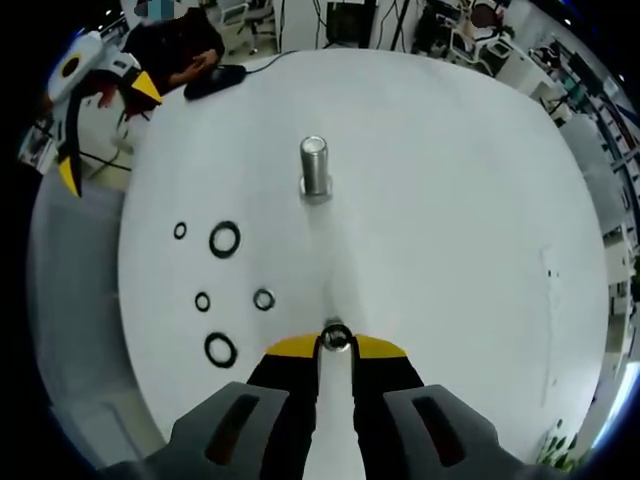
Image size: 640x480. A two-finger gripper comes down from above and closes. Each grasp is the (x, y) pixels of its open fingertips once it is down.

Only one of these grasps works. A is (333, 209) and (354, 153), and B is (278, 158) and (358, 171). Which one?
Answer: B

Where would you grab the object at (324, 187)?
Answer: [[294, 169], [336, 175]]

